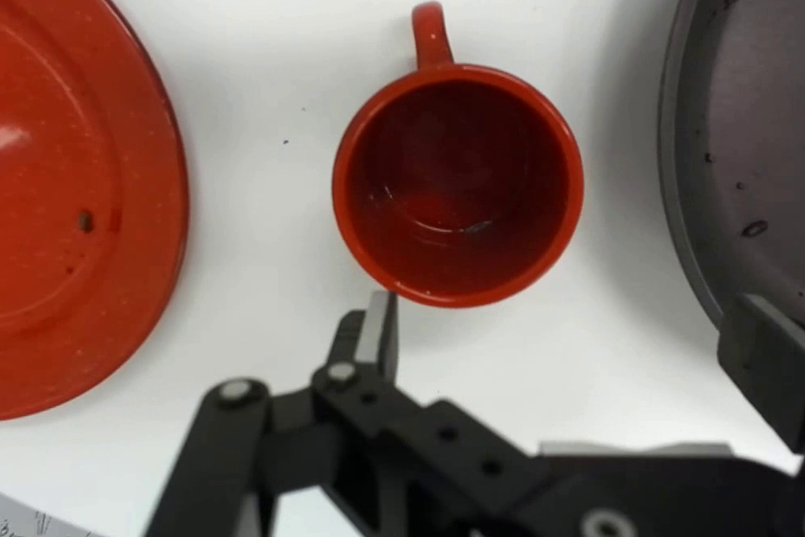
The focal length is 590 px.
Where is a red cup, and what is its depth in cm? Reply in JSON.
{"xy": [458, 185], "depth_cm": 29.7}
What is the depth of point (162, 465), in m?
0.349
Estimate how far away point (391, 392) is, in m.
0.111
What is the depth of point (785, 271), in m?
0.304
